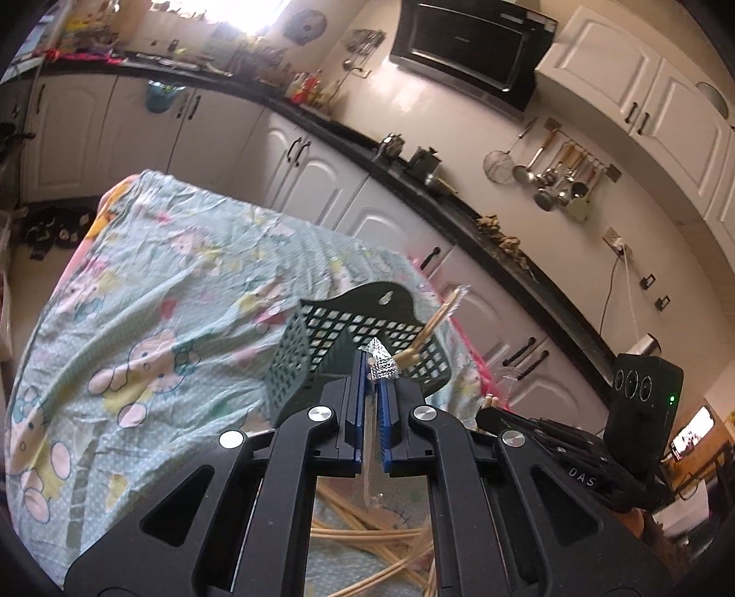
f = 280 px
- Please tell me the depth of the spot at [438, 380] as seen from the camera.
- 30.2 cm
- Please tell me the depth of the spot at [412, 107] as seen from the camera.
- 133.0 cm
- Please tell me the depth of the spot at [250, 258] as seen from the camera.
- 43.7 cm
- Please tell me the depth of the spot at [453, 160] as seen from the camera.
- 126.8 cm
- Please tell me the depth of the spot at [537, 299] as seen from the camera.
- 67.5 cm
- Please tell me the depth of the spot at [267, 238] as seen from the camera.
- 50.7 cm
